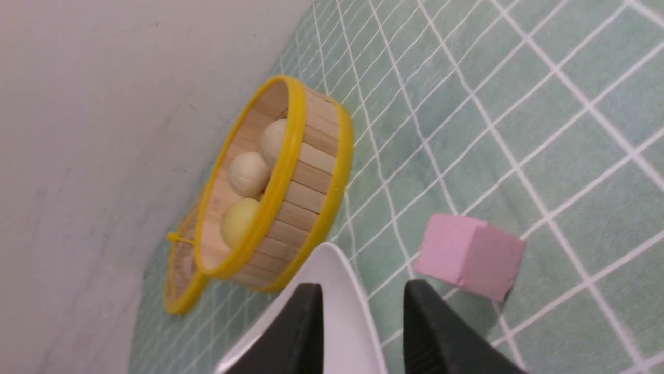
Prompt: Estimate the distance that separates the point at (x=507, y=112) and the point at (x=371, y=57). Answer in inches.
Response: 8.4 inches

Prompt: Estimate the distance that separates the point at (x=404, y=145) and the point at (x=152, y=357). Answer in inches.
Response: 21.8 inches

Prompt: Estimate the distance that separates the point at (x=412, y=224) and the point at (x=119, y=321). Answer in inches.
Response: 30.8 inches

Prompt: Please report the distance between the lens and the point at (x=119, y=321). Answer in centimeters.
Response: 91.5 centimeters

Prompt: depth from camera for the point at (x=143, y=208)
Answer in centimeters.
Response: 82.0 centimeters

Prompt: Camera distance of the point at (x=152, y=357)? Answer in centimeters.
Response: 71.3 centimeters

